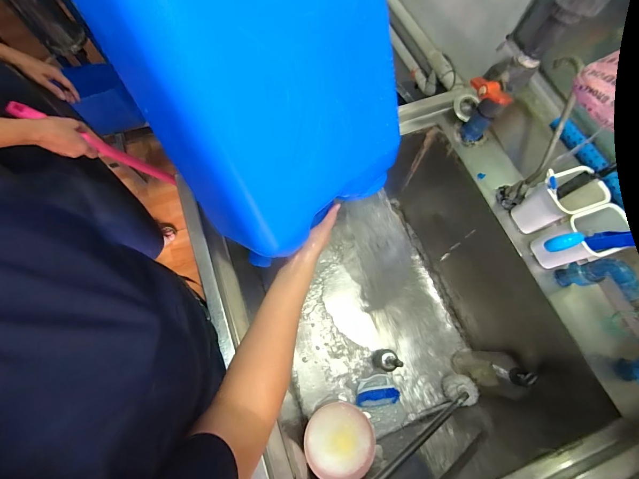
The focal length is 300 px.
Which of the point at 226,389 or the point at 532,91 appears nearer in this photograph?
the point at 226,389

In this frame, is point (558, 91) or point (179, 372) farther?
point (558, 91)

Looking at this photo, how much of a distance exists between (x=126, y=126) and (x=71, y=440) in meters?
1.577

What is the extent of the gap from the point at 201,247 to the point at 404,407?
676 mm

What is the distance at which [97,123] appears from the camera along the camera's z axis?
4.407ft

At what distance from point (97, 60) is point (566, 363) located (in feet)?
5.865

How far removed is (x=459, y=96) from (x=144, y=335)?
718 millimetres

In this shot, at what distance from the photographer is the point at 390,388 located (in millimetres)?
770

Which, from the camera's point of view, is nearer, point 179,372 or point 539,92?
point 179,372

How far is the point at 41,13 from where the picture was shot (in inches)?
37.68

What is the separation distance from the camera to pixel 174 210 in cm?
147.0

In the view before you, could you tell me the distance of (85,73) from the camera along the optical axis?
1232 mm

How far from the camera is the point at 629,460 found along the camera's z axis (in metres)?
0.429

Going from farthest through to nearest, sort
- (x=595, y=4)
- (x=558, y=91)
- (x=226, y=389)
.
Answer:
(x=558, y=91) → (x=595, y=4) → (x=226, y=389)

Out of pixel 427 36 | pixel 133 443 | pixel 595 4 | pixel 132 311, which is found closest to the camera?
pixel 133 443

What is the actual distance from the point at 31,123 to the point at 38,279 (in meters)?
0.548

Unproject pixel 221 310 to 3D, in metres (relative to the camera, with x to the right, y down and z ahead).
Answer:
(-0.164, 0.119, 0.501)

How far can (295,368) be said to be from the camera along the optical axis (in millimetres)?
833

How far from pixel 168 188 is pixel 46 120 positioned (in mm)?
959

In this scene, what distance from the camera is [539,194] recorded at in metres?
0.509

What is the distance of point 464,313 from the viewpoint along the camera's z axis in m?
0.868

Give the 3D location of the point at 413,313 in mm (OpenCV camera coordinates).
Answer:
(282, 222, 893)

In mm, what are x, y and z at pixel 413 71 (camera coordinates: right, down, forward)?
(288, -515, 919)
